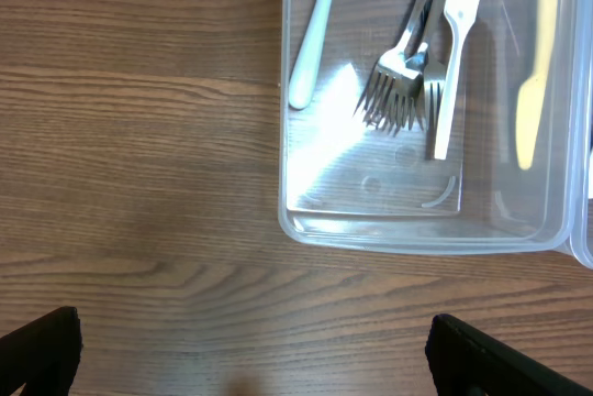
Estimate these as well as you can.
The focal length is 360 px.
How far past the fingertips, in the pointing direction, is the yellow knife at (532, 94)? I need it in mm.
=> Approx. 254 mm.
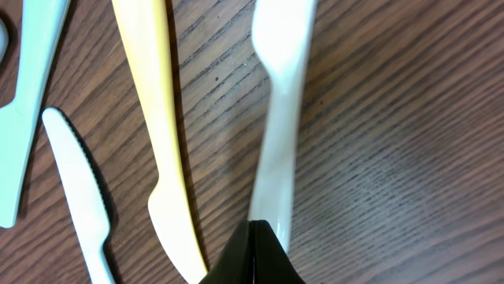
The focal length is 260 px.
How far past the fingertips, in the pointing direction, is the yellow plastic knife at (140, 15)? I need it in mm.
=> Approx. 42 mm.
